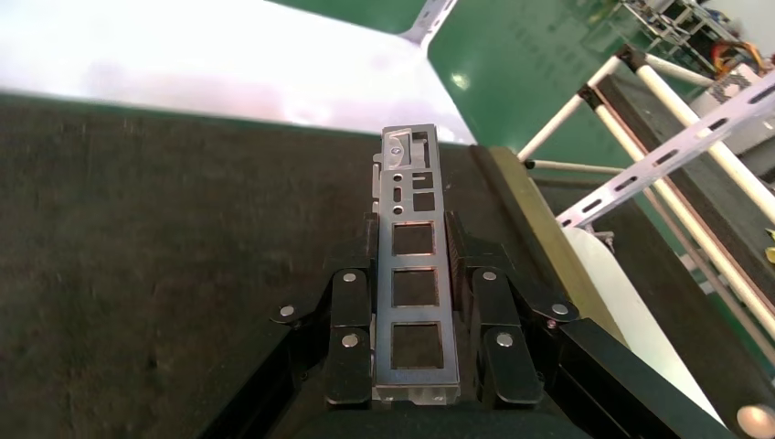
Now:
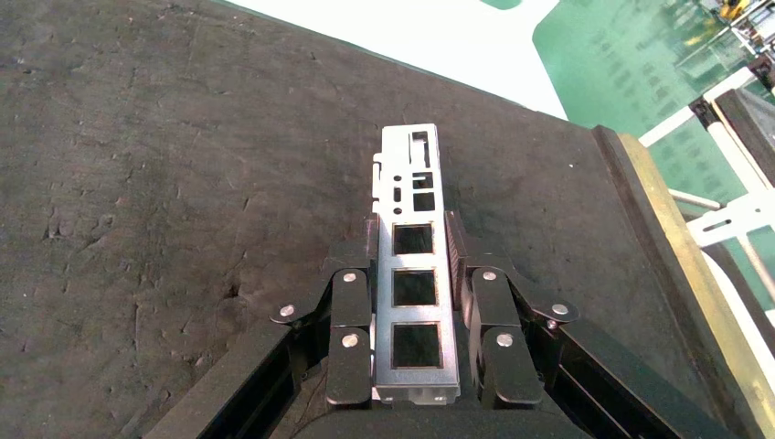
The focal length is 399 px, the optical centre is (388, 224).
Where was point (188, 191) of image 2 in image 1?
[102, 290]
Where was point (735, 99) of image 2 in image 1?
[611, 83]
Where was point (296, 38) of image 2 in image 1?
[184, 129]
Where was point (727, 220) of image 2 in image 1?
[599, 200]
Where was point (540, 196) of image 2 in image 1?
hidden
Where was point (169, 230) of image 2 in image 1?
[90, 327]
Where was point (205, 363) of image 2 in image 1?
[135, 428]
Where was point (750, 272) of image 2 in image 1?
[663, 225]
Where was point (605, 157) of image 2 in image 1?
[480, 172]
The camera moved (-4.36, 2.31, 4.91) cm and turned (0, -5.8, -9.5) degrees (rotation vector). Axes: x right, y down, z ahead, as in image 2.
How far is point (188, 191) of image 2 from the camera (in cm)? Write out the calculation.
In image 1: (102, 290)
Lens distortion: small
With the camera's turn undone = (102, 290) rotated by (0, 5.8, 9.5) degrees = (153, 244)
Disparity in y = 244 - 191 = 53 px
Pixels from centre = 244 - 224 = 20 px
Depth = (focal length * move down - pixels from centre * move ahead) / disparity = (399 * 2.31 - 20 * 4.91) / 53 = (921.69 - 98.2) / 53 = 823.49 / 53 = 15.5 cm
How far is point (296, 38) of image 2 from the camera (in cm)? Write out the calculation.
In image 1: (184, 129)
Lens distortion: small
With the camera's turn undone = (184, 129) rotated by (0, 5.8, 9.5) degrees = (250, 105)
Disparity in y = 105 - 38 = 67 px
Pixels from centre = 105 - 224 = -119 px
Depth = (focal length * move down - pixels from centre * move ahead) / disparity = (399 * 2.31 - (-119) * 4.91) / 67 = (921.69 - (-584.29)) / 67 = 1505.98 / 67 = 22.5 cm
